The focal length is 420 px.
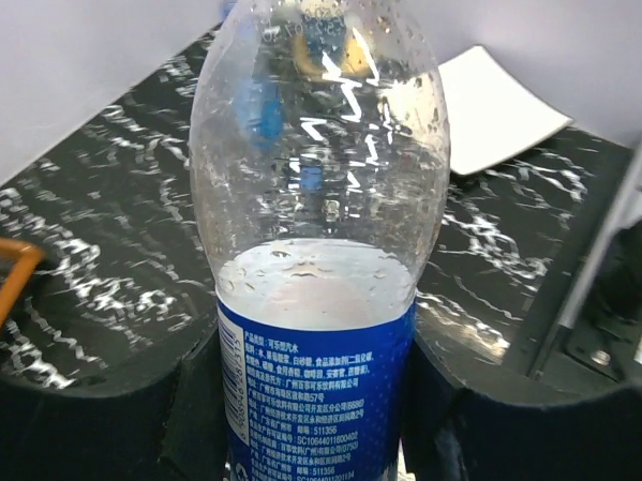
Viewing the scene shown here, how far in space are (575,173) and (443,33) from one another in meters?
0.330

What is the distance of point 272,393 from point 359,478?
1.21 inches

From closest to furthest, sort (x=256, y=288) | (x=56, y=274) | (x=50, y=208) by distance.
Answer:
(x=256, y=288), (x=56, y=274), (x=50, y=208)

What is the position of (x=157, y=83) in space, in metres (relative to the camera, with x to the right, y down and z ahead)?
(-0.282, -0.271, 0.723)

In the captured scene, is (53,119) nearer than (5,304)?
No

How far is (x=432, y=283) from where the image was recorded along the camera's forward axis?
0.513 meters

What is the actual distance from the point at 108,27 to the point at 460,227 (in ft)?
1.967

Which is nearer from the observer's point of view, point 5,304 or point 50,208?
point 5,304

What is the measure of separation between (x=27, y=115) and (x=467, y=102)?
656 mm

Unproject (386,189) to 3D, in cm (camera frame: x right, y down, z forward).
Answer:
(1.3, -1.1, 8.6)

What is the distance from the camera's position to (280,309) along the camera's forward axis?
8.4 cm

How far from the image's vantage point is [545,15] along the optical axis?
61.3cm

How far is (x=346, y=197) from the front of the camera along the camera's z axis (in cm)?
8.4

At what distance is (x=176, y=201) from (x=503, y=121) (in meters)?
0.498

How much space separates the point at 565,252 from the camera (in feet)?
1.745

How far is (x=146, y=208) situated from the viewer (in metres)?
0.586

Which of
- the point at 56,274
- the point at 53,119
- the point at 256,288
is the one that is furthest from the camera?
the point at 53,119

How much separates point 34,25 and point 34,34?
1.2cm

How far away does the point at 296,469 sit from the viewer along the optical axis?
92 millimetres

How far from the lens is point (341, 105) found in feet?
0.274

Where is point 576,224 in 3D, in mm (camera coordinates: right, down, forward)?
(341, -21, 552)

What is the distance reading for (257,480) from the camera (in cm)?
9.6

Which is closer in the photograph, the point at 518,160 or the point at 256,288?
the point at 256,288
